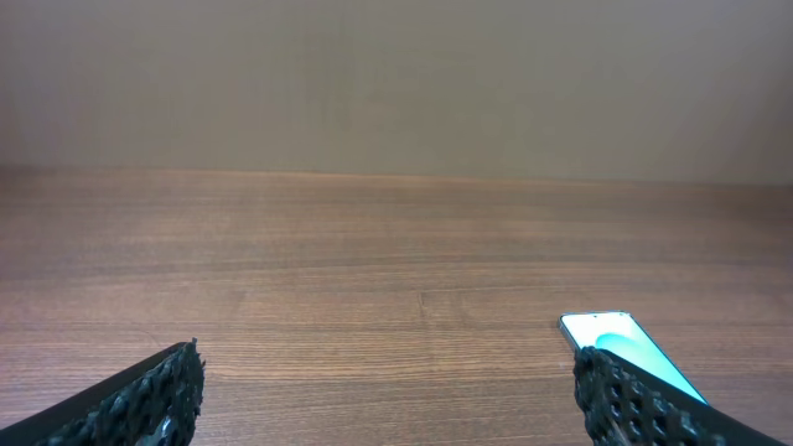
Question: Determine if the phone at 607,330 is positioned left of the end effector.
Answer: Nope.

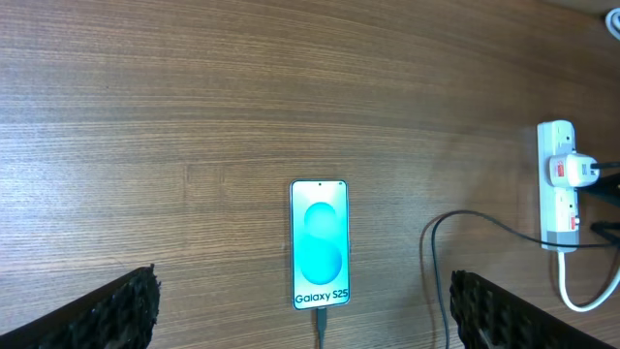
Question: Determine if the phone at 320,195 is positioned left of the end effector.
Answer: Nope.

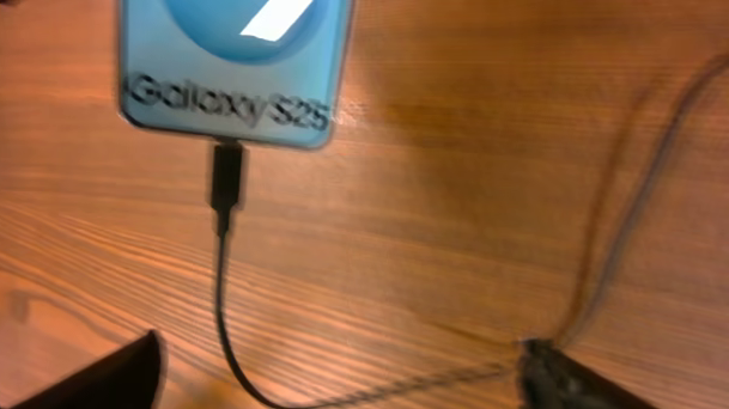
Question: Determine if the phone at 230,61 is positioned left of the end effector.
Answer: Yep.

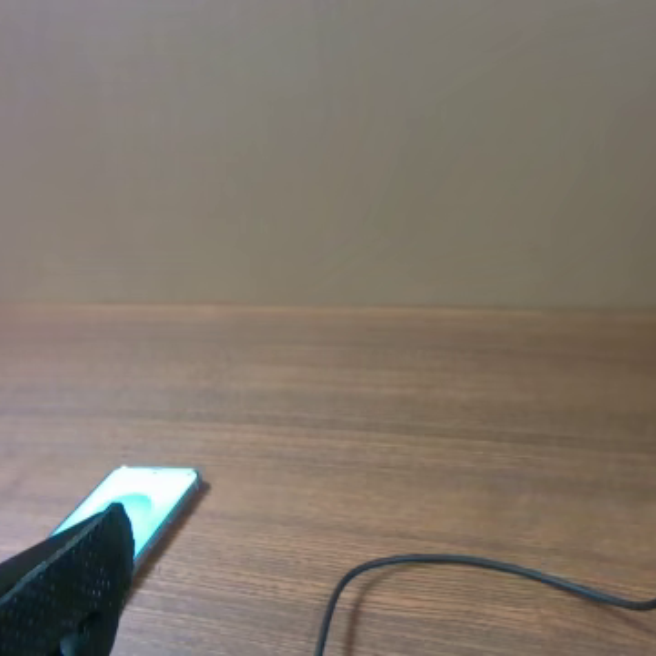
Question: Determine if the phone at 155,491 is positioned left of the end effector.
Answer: Yep.

